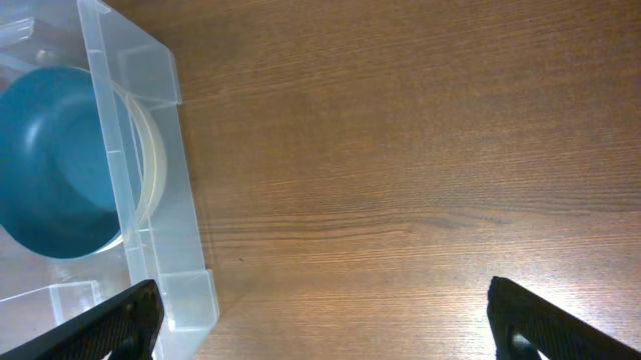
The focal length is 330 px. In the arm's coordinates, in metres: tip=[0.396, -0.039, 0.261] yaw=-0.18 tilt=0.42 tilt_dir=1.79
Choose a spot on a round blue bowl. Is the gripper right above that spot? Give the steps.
Round blue bowl: at (58, 215)
Where the gripper would land: (360, 199)
Error right in the picture ≈ -0.360 m
Error up in the picture ≈ -0.025 m
Picture right, in the arm's axes = (cos(yaw), sin(yaw)) = (cos(-0.18), sin(-0.18)) = (0.984, -0.179)
Picture up, in the arm's axes = (-sin(yaw), cos(yaw)) = (0.179, 0.984)
Move = error right × picture right + error up × picture up = -0.360 × (0.984, -0.179) + (-0.025) × (0.179, 0.984) = (-0.359, 0.040) m
Target = tip + move = (0.396, -0.039) + (-0.359, 0.040) = (0.037, 0.001) m
Distance to move = √((-0.359)² + 0.040²) = 0.361 m
Lined up (within 0.02 m)? 0.361 ≥ 0.02, so no
